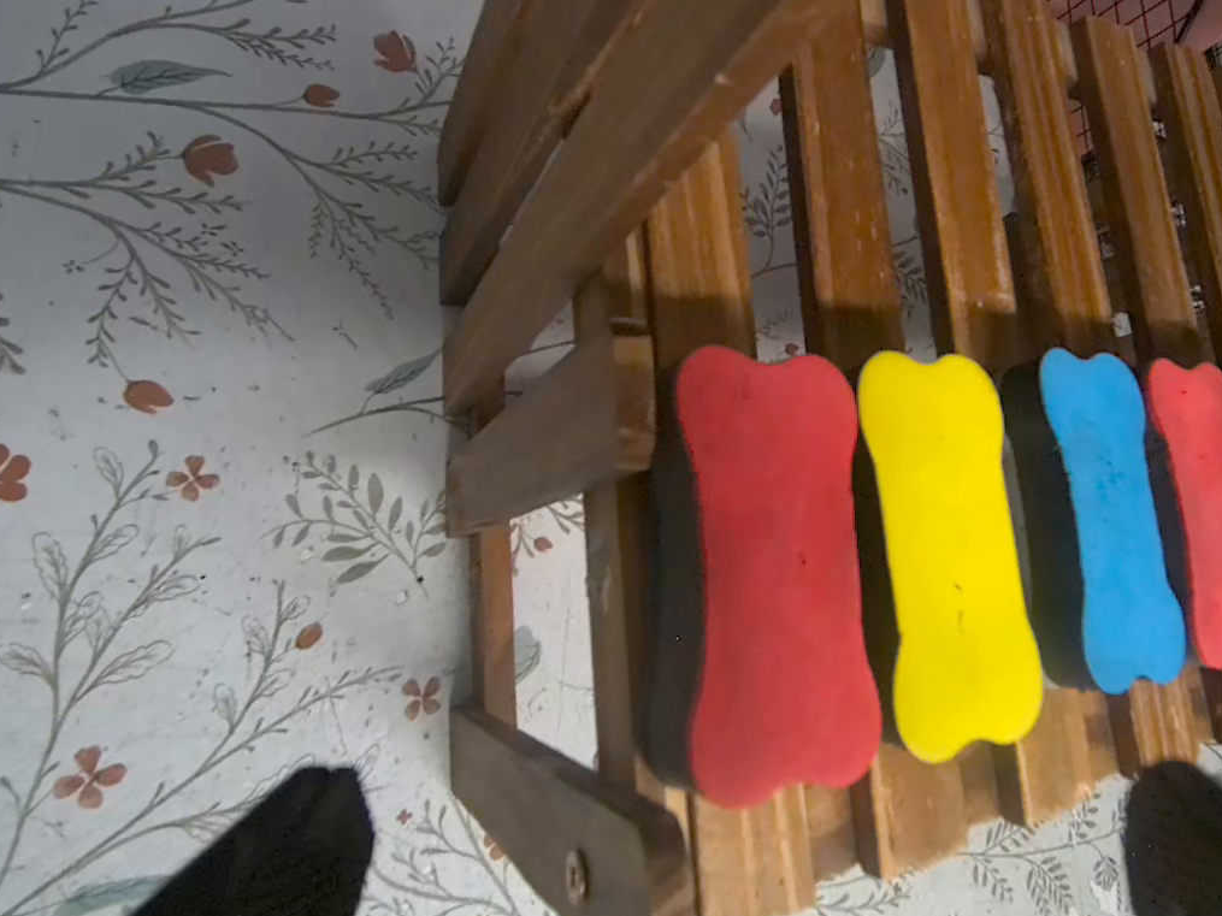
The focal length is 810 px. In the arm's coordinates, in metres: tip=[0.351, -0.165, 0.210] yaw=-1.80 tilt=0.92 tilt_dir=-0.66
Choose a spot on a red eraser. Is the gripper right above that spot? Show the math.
Red eraser: at (786, 695)
Spot straight below the gripper: (451, 715)
Gap right in the picture ~ 0.024 m
Gap up in the picture ~ 0.010 m
Picture right, in the arm's axes = (cos(yaw), sin(yaw)) = (cos(-1.80), sin(-1.80)) = (-0.227, -0.974)
Picture up, in the arm's axes = (-sin(yaw), cos(yaw)) = (0.974, -0.227)
Move = gap right * picture right + gap up * picture up = 0.024 * (-0.227, -0.974) + 0.010 * (0.974, -0.227) = (0.004, -0.026) m
Goal = tip + move = (0.351, -0.165) + (0.004, -0.026) = (0.355, -0.191) m
Length of the move = sqrt(0.004**2 + (-0.026)**2) = 0.026 m
Lined up (within 0.02 m)? 0.026 >= 0.02, so no
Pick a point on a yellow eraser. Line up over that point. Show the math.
Yellow eraser: at (931, 409)
Spot straight below the gripper: (451, 715)
Gap right in the picture ~ 0.059 m
Gap up in the picture ~ 0.058 m
Picture right, in the arm's axes = (cos(yaw), sin(yaw)) = (cos(-1.80), sin(-1.80)) = (-0.227, -0.974)
Picture up, in the arm's axes = (-sin(yaw), cos(yaw)) = (0.974, -0.227)
Move = gap right * picture right + gap up * picture up = 0.059 * (-0.227, -0.974) + 0.058 * (0.974, -0.227) = (0.043, -0.071) m
Goal = tip + move = (0.351, -0.165) + (0.043, -0.071) = (0.394, -0.236) m
Length of the move = sqrt(0.043**2 + (-0.071)**2) = 0.083 m
Lined up to begin with (within 0.02 m)? 0.083 >= 0.02, so no
